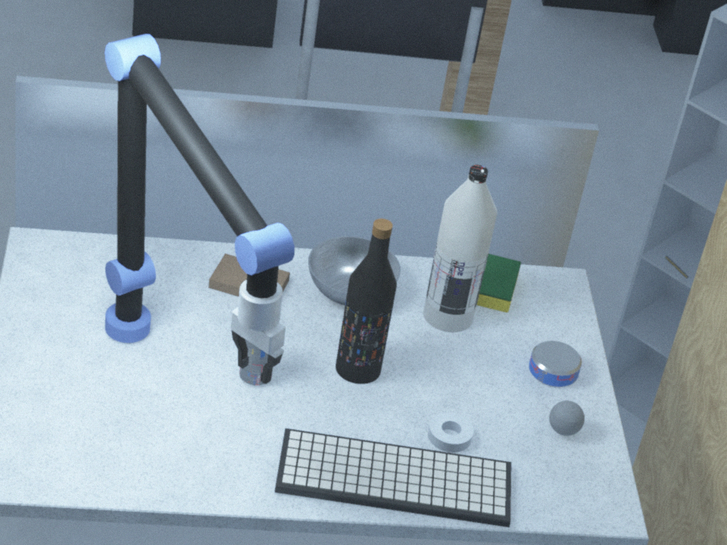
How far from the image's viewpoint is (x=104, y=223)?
124.08 inches

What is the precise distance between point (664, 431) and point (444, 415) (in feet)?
2.29

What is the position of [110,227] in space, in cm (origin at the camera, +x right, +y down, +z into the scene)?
(-47.7, -8.5, 315.8)

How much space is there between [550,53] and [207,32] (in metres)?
1.11

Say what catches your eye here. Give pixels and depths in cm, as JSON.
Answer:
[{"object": "can", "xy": [555, 363], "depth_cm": 278.1}, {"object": "bottle", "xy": [460, 254], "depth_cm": 275.6}]

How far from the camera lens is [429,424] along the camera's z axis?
2652mm

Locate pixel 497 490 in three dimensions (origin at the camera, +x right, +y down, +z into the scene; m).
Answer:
(0.205, 0.334, 2.561)

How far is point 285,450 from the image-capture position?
2.57 metres

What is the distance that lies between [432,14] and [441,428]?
4.958ft

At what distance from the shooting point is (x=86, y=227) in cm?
315.5

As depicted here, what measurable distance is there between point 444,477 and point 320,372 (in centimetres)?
30.1

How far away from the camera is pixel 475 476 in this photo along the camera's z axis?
2578mm

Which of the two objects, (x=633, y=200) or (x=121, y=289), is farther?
(x=633, y=200)

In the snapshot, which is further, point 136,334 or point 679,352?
point 679,352

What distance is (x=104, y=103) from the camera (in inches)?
117.38

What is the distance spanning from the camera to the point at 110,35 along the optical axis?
5.13 metres

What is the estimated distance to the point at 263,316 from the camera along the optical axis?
7.636 feet

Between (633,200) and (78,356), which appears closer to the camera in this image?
(78,356)
